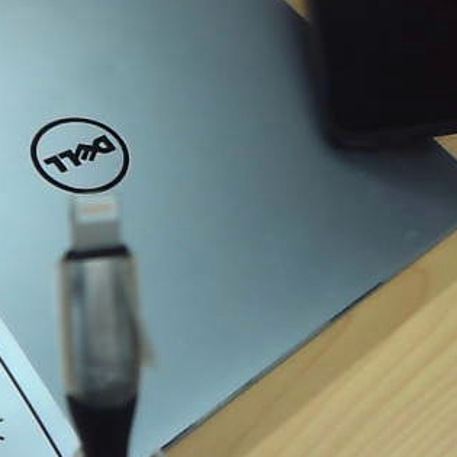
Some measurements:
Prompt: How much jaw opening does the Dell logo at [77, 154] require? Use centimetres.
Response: 4.0 centimetres

